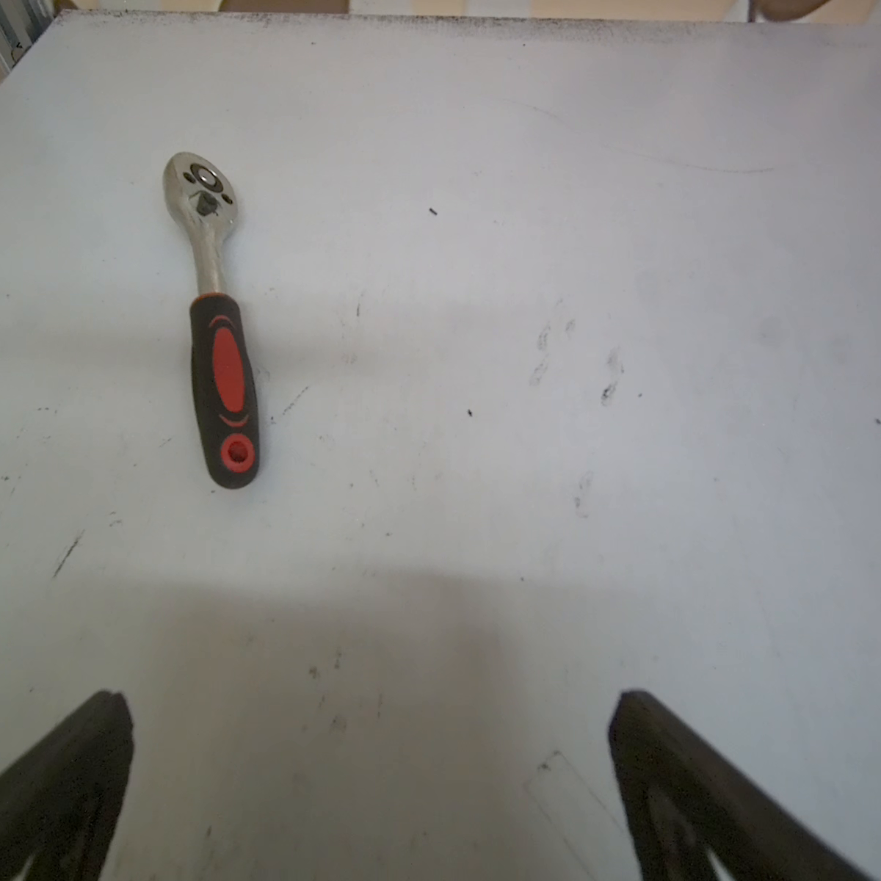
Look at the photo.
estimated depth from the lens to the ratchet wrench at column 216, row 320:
168 mm.
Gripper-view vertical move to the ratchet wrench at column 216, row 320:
Up.
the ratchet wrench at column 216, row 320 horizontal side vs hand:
Left.
